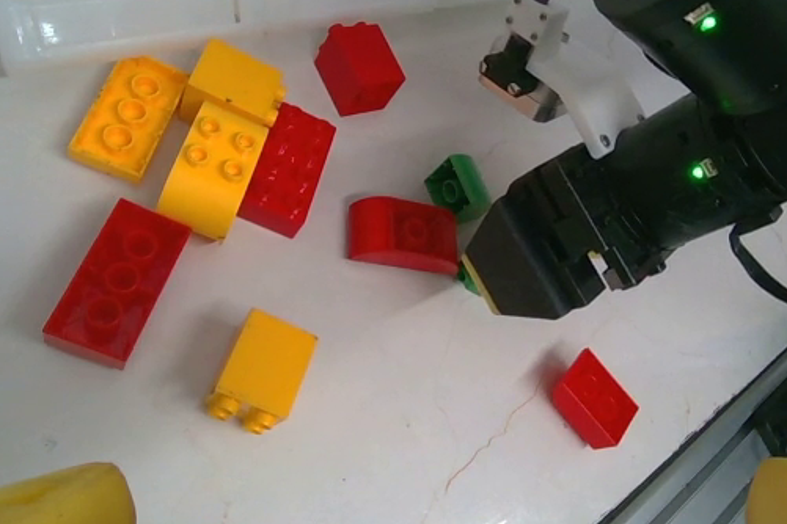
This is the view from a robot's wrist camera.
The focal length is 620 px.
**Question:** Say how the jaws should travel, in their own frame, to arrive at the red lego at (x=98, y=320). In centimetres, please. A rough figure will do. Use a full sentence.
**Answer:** The hand-frame displacement from the fingertips to the red lego at (x=98, y=320) is 13cm to the left, 5cm down and 13cm forward.

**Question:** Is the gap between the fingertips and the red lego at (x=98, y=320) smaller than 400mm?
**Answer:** yes

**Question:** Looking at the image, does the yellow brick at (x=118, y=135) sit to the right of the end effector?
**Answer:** no

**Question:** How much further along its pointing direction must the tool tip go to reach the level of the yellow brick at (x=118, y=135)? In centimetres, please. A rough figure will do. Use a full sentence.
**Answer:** The gripper's remaining advance to be level with the yellow brick at (x=118, y=135) is 21cm.

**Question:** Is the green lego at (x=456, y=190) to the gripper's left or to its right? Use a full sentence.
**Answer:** To center on the green lego at (x=456, y=190), the arm must translate right.

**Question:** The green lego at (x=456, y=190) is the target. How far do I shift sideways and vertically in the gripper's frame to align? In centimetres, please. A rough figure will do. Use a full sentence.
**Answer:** The in-plane displacement from the gripper axis to the green lego at (x=456, y=190) amounts to 1cm to the right and 4cm down.

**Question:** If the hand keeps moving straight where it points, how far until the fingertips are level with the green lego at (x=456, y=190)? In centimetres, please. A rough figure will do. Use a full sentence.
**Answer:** Along the gripper's pointing direction, the green lego at (x=456, y=190) lies ahead of the fingertips by 27cm.

